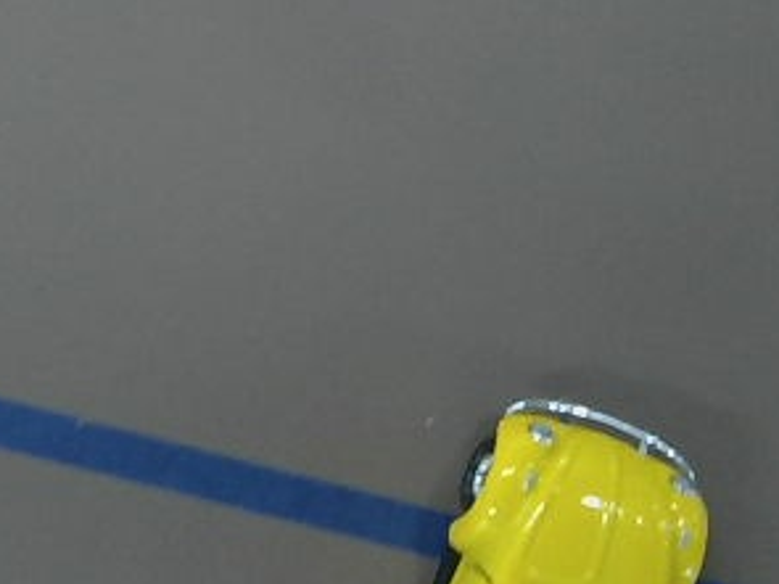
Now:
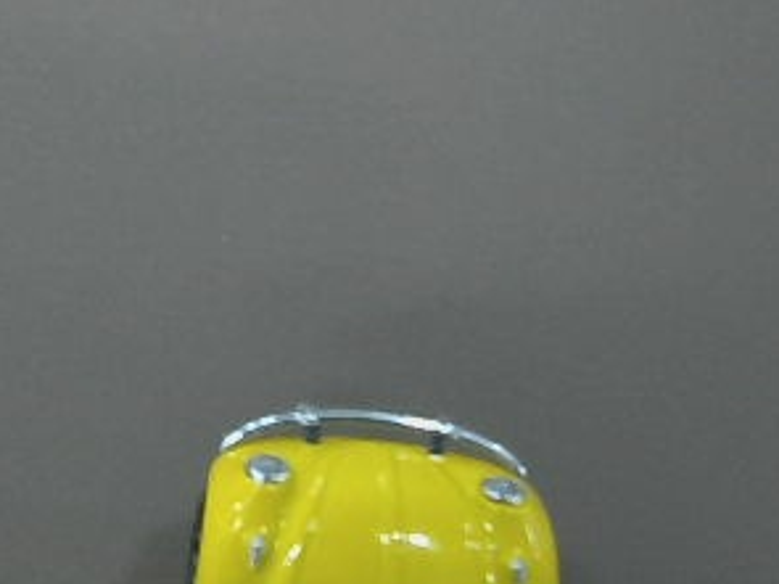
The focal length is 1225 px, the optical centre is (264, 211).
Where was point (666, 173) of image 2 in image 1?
out of view
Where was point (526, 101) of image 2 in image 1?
out of view
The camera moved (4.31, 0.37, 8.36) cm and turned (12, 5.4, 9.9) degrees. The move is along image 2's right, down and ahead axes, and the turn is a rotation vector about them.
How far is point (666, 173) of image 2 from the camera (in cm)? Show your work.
Same point in image 1: out of view, so can't triangulate
Depth ≈ 21.4 cm
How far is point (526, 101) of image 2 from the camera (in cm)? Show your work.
Same point in image 1: out of view, so can't triangulate
Depth ≈ 21.5 cm
